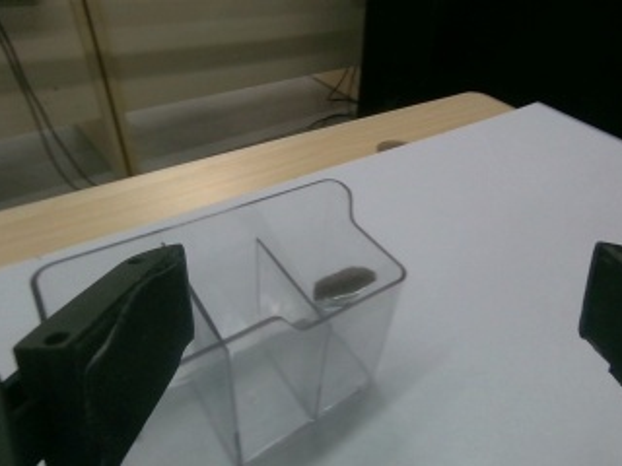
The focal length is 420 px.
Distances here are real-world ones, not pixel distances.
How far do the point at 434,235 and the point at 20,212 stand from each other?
0.336 m

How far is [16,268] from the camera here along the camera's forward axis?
0.921 feet

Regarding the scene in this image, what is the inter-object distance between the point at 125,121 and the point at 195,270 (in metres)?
1.344

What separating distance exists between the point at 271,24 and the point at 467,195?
1322 mm

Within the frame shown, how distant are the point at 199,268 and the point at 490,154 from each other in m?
0.367

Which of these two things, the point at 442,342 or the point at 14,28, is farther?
the point at 14,28

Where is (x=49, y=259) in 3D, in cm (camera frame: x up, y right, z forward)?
(-1.7, -17.1, 28.9)

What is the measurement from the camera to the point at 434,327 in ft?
0.867

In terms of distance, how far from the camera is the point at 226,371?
14.1 centimetres

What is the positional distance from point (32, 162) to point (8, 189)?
158 mm

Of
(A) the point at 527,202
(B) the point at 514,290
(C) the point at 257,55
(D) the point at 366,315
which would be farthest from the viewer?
(C) the point at 257,55

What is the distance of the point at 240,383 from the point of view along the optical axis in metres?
0.150

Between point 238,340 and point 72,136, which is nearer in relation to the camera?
point 238,340

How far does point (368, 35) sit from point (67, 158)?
1132 millimetres

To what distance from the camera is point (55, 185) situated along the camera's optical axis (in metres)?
1.468

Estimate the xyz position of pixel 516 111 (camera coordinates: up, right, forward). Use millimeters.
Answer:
(160, 270, 534)

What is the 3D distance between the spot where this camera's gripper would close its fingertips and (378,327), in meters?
0.086

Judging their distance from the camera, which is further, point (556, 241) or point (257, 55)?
point (257, 55)

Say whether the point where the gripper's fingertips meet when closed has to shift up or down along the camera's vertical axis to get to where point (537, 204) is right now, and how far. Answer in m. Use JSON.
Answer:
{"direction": "up", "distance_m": 0.034}

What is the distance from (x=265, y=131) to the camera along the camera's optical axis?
183.4 centimetres

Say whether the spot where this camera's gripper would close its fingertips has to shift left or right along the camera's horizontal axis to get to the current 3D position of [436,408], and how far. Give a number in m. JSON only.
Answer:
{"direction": "right", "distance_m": 0.050}

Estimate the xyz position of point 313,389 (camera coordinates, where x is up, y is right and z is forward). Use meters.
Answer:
(-0.070, 0.002, 0.189)

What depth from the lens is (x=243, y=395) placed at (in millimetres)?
156

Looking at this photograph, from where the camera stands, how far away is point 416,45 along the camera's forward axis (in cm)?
133.8

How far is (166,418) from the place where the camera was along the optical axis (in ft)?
0.460

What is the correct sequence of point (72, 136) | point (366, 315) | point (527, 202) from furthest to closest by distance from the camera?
point (72, 136) > point (527, 202) > point (366, 315)

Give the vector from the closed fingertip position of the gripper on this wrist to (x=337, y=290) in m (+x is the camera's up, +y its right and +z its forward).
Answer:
(-0.010, -0.010, 0.020)
